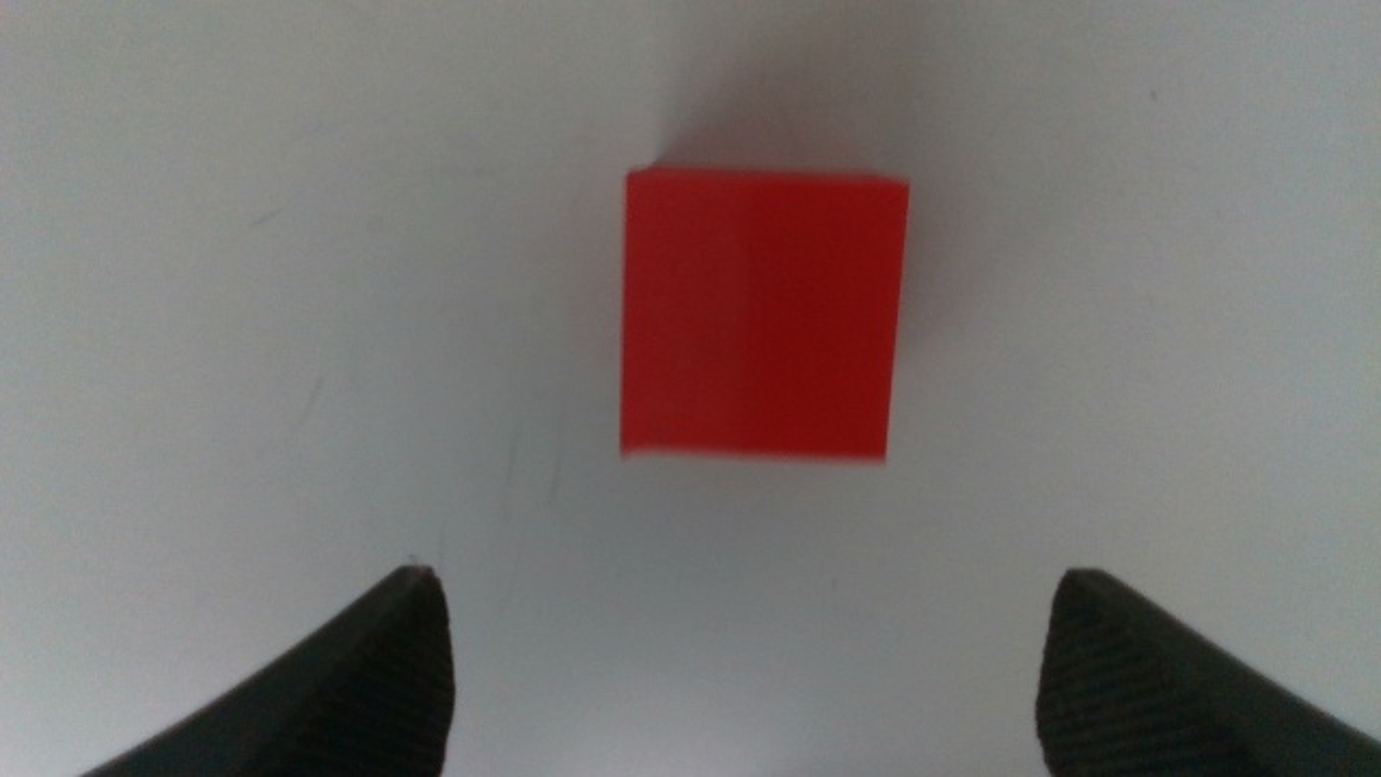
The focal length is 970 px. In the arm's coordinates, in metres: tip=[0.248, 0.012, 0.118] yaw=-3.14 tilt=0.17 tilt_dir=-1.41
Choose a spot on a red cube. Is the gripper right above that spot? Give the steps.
Red cube: at (760, 249)
Going straight down, the gripper lands at: (728, 444)
Offset right in the picture ≈ 0.004 m
Offset up in the picture ≈ 0.048 m
Picture right, in the arm's axes = (cos(yaw), sin(yaw)) = (cos(-3.14), sin(-3.14)) = (-1.000, -0.002)
Picture up, in the arm's axes = (-sin(yaw), cos(yaw)) = (0.002, -1.000)
Move = offset right × picture right + offset up × picture up = 0.004 × (-1.000, -0.002) + 0.048 × (0.002, -1.000) = (-0.004, -0.048) m
Goal = tip + move = (0.248, 0.012) + (-0.004, -0.048) = (0.244, -0.036) m
Distance to move = √((-0.004)² + (-0.048)²) = 0.048 m
Lined up (within 0.02 m)? 0.048 ≥ 0.02, so no
